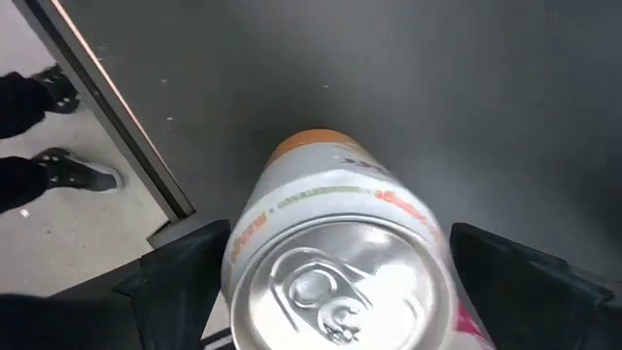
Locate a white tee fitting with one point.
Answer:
Not in the image.
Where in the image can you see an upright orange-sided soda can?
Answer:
(335,253)
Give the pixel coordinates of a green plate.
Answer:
Not in this picture.
